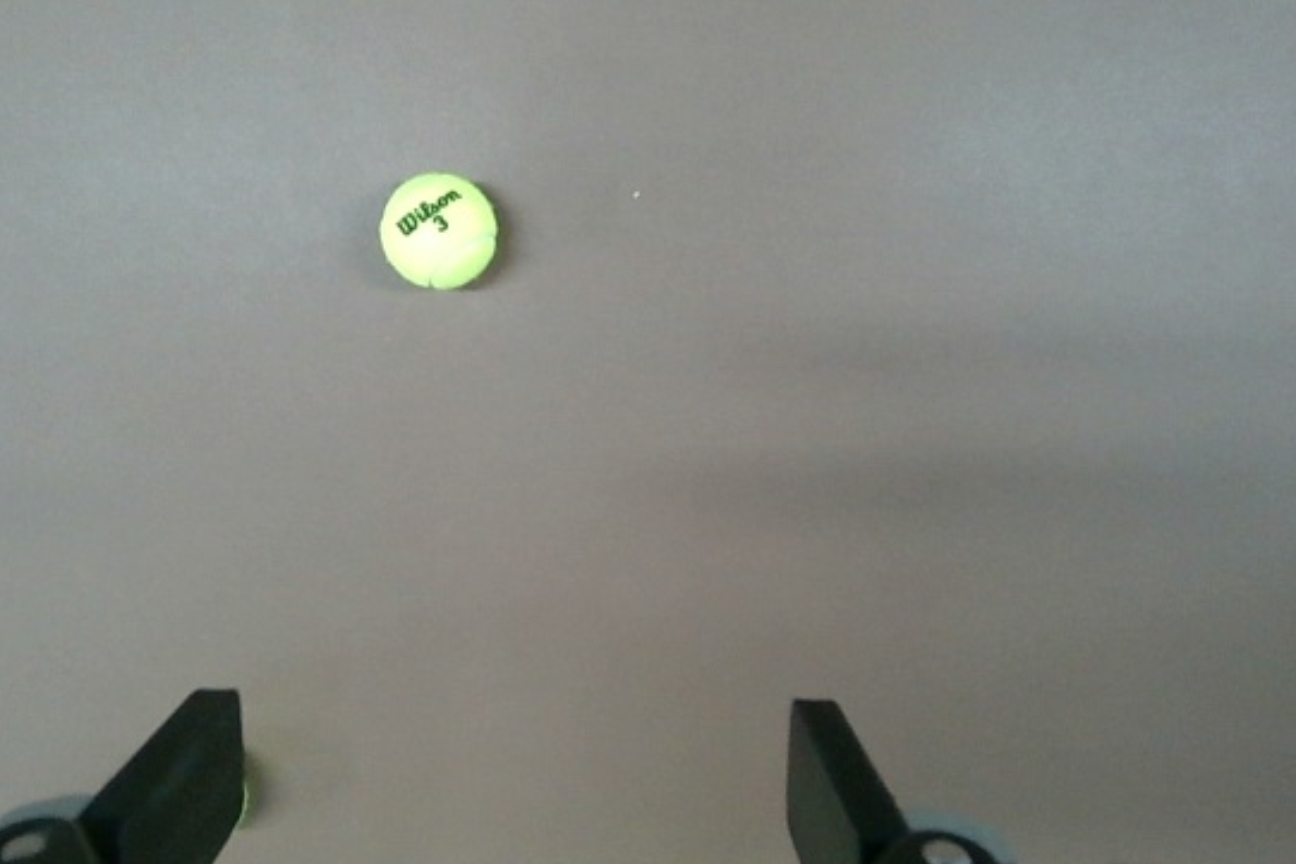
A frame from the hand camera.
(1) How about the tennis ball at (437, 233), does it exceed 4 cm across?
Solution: yep
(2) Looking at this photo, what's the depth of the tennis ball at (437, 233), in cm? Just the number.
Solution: 53.5
